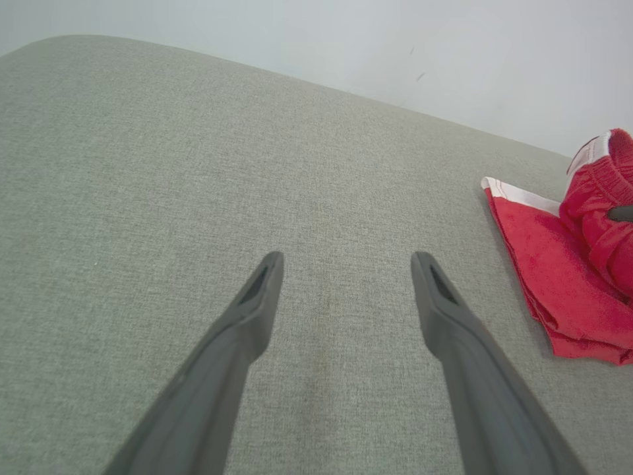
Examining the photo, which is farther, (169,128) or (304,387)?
(169,128)

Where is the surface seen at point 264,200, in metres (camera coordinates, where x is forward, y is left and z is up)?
(0.222, 0.035, 0.026)

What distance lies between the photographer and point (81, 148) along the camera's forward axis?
0.223 metres

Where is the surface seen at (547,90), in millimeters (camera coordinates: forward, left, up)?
(554, -433, 276)

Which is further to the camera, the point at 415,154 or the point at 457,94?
the point at 457,94

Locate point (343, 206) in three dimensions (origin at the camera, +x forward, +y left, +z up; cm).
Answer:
(23.3, -1.9, 2.2)

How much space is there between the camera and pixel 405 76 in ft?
1.799

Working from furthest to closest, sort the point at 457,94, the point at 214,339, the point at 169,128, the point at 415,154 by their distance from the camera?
the point at 457,94 → the point at 415,154 → the point at 169,128 → the point at 214,339

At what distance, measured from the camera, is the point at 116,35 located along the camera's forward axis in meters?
0.517

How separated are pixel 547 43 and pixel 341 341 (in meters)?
0.634

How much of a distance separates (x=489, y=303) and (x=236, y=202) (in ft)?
0.596

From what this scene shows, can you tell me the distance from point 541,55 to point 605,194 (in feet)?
1.457

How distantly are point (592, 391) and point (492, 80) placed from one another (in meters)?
0.543

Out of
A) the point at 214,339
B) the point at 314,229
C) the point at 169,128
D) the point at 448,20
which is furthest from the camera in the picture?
the point at 448,20

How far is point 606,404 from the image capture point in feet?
0.617

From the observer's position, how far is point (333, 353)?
0.559ft

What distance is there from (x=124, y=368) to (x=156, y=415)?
0.109m

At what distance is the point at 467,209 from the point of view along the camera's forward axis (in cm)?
26.3

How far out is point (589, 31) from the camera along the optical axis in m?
0.480

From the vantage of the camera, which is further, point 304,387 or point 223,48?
point 223,48

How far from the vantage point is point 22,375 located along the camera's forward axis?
0.462 ft

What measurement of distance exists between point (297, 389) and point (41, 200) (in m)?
0.180

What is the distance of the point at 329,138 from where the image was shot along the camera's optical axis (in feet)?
0.954
